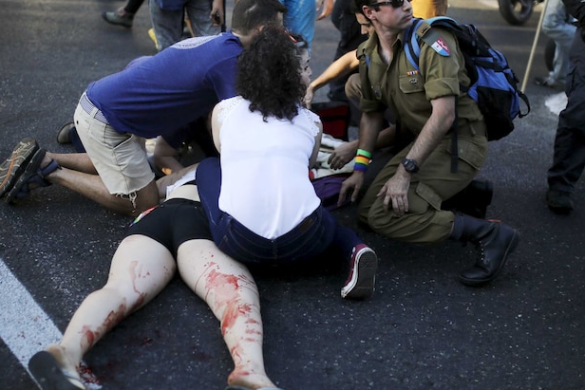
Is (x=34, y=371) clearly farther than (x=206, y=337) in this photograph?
No

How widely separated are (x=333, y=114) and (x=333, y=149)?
31 cm

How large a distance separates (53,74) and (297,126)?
10.7 feet

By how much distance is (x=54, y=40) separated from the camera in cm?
650

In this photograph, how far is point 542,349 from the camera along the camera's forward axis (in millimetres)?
2982

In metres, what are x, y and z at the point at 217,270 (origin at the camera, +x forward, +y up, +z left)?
(2.88, -0.29, 0.29)

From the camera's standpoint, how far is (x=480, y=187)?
3.79 meters

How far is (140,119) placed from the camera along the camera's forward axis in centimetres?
349

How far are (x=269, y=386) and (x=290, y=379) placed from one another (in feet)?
0.98

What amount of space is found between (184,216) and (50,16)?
4888mm

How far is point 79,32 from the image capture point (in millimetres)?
6838

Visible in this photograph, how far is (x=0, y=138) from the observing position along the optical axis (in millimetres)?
4373

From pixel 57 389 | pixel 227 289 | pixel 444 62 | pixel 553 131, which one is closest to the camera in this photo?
pixel 57 389

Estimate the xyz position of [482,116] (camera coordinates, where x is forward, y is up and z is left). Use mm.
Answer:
(3589, 372, -900)

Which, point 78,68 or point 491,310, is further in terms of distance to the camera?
point 78,68

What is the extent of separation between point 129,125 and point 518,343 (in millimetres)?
1954

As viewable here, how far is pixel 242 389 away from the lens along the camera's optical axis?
91.5 inches

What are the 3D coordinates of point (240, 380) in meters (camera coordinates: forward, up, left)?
(2.38, -0.58, 0.16)

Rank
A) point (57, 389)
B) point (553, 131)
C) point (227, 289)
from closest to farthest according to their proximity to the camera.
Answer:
point (57, 389)
point (227, 289)
point (553, 131)

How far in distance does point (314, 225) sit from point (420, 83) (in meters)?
0.91

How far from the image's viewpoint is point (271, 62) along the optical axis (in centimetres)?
295

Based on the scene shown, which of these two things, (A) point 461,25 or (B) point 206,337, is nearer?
(B) point 206,337

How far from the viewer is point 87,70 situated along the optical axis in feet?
19.1
